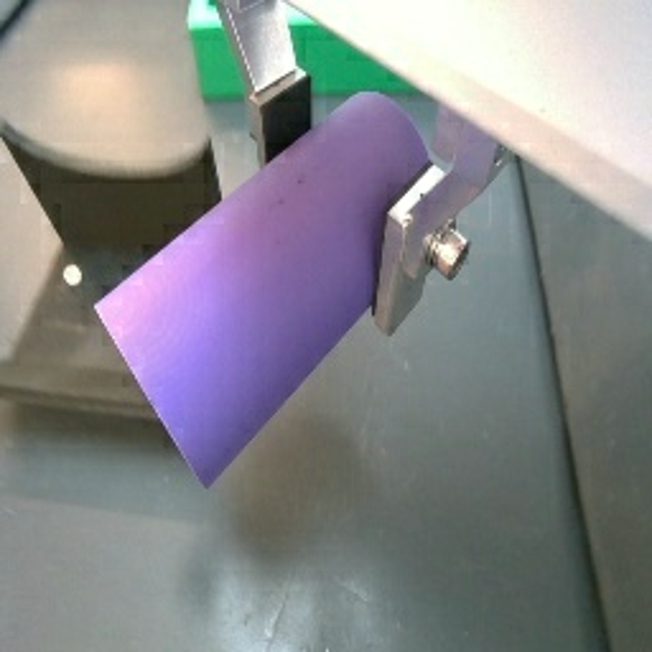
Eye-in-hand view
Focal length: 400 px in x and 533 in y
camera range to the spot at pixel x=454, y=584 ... 19.0 centimetres
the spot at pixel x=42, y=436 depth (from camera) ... 22.1 centimetres
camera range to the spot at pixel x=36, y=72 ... 37.0 centimetres
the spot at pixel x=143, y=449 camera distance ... 21.8 centimetres
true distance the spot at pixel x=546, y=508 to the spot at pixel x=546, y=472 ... 1.5 centimetres
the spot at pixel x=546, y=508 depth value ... 20.4 centimetres
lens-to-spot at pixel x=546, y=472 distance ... 21.2 centimetres
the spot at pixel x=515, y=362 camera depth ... 24.0 centimetres
